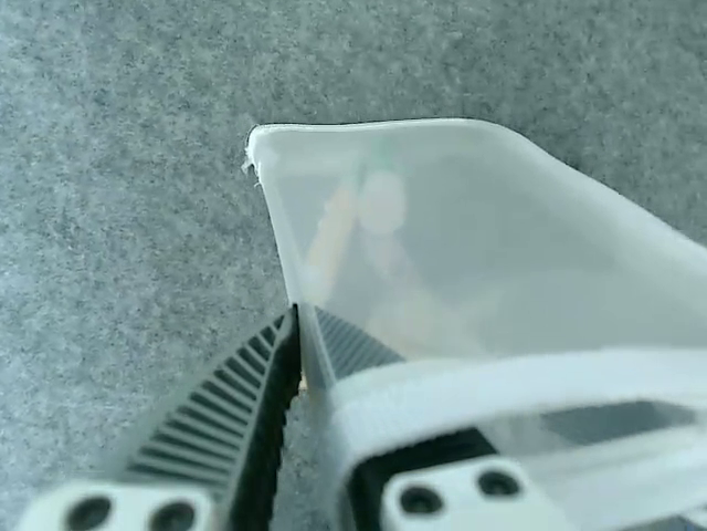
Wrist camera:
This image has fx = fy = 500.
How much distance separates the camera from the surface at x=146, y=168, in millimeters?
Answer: 253 mm
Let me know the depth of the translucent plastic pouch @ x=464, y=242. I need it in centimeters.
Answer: 21.0 cm
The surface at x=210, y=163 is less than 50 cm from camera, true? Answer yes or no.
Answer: yes
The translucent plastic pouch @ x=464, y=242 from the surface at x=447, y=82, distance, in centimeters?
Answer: 10.9 cm
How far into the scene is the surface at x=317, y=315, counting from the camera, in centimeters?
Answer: 10.2 cm
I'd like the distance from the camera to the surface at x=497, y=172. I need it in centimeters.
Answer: 21.4 cm
